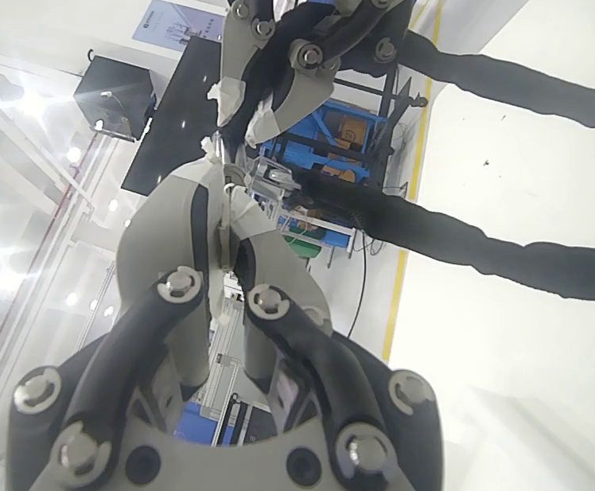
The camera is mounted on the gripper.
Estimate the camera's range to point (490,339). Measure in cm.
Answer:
50.0
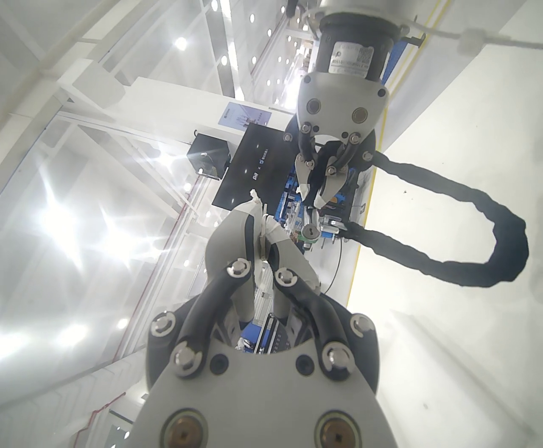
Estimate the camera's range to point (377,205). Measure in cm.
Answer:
68.0
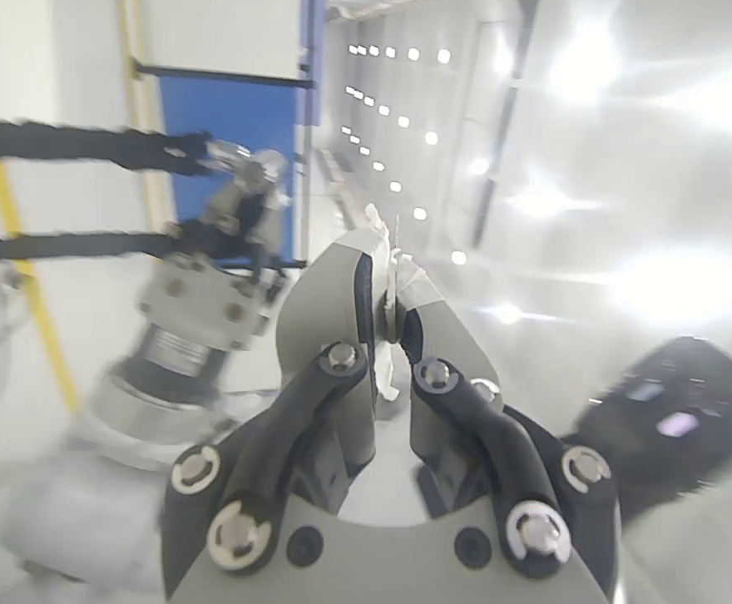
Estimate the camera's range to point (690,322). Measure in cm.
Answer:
333.6
